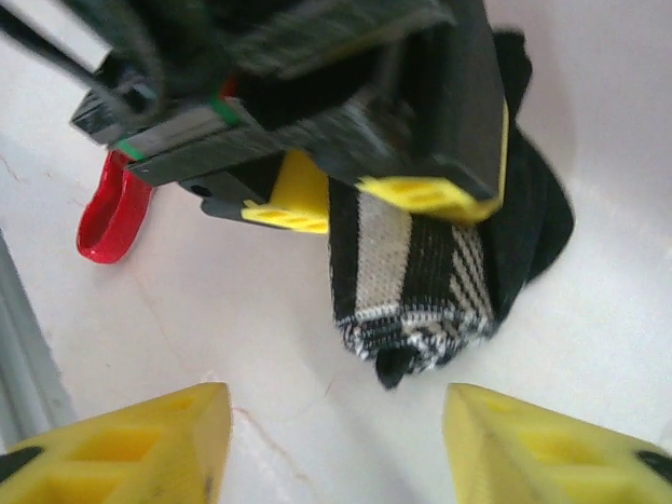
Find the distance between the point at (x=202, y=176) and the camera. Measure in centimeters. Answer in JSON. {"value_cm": 10.6}
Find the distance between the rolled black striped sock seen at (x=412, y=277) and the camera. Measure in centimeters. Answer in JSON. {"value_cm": 11.1}
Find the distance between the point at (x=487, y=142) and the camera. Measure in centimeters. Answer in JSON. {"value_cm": 10.0}
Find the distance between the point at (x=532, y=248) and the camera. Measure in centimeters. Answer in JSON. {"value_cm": 13.7}
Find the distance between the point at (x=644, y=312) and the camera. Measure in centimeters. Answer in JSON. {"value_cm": 13.5}
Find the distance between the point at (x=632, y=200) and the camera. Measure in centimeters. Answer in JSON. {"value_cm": 14.8}
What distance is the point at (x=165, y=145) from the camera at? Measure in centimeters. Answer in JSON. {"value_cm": 9.3}
